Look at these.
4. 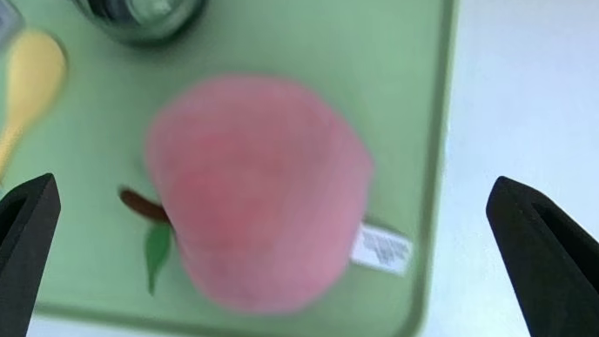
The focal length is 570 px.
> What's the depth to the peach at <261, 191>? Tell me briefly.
Around 261 mm.
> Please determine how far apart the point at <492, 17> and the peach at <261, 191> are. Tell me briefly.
Straight line: 171 mm.
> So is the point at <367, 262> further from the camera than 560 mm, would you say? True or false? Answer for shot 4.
false
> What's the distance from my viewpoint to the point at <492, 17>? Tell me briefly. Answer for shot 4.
336 mm from the camera.
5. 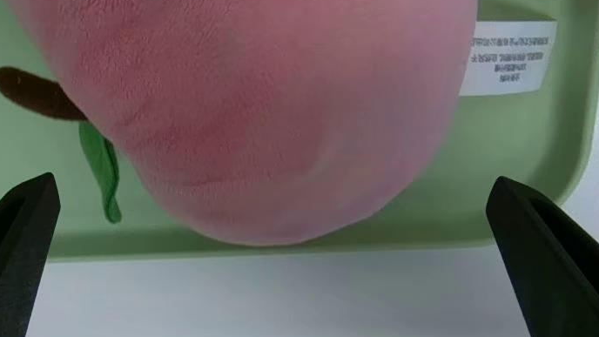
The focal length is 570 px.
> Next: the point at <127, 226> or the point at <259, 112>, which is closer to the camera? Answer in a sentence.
The point at <259, 112> is nearer the lens.
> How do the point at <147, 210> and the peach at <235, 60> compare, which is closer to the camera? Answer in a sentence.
It looks like the peach at <235, 60> is nearer.
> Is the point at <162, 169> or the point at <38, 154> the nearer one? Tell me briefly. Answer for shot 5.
Going with the point at <162, 169>.
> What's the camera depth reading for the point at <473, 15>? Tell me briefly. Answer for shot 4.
Estimated at 337 mm.
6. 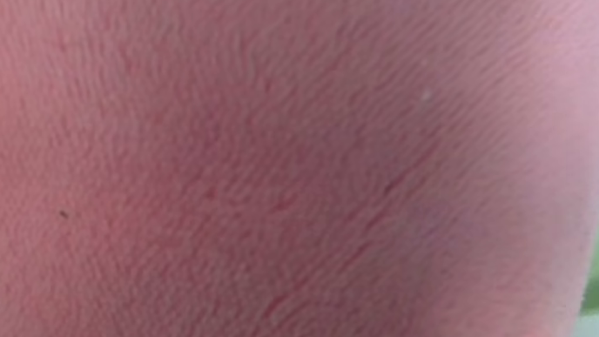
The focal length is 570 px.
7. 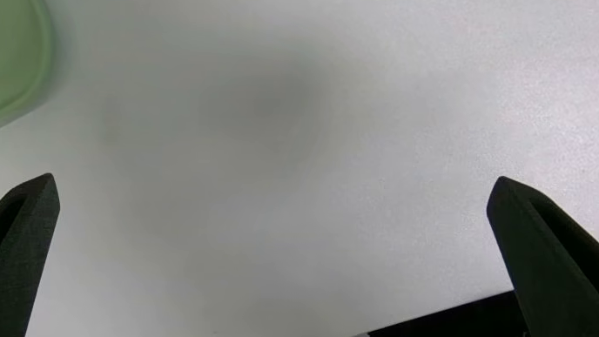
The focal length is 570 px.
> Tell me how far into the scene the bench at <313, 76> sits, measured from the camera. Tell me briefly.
Close to 249 mm.
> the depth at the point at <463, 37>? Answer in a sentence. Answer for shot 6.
The depth is 60 mm.
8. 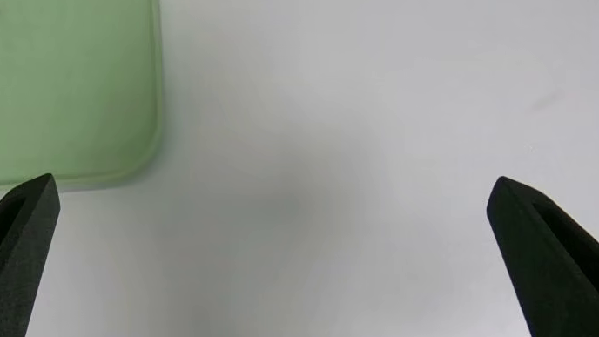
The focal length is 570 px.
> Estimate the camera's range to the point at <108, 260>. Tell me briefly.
Maybe 316 mm.
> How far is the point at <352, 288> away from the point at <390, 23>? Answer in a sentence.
They're about 144 mm apart.
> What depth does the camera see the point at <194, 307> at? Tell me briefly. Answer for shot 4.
About 334 mm from the camera.
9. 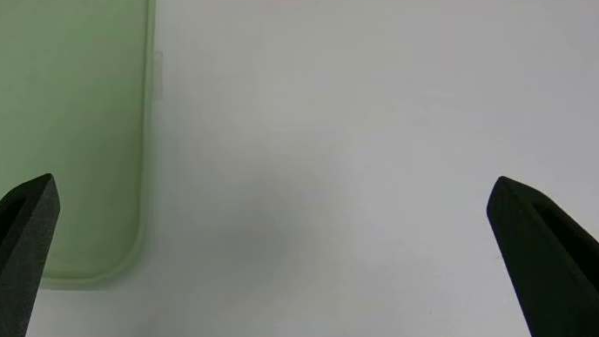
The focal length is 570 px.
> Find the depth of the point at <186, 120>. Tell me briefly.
Roughly 329 mm from the viewpoint.
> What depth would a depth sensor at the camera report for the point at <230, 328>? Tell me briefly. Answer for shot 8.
305 mm or so.
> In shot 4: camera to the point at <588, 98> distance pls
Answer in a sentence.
The point at <588, 98> sits about 328 mm away.
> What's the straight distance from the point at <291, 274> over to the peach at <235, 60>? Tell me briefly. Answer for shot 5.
Around 131 mm.
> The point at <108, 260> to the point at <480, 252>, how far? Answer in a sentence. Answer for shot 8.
They're about 204 mm apart.
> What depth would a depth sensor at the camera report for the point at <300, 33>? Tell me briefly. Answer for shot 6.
About 58 mm.
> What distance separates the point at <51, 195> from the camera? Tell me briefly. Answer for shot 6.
Approximately 58 mm.
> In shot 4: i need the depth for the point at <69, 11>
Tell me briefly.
Roughly 356 mm from the viewpoint.
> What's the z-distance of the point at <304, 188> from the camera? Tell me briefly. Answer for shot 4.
Approximately 267 mm.
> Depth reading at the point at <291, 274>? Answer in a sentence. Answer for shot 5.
That's 229 mm.
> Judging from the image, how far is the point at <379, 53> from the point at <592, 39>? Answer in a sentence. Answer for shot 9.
They're about 116 mm apart.
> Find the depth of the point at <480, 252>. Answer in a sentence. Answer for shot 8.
The depth is 300 mm.
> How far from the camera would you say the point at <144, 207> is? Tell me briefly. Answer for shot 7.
271 mm.
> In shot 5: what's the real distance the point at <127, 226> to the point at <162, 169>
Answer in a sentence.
The distance is about 101 mm.
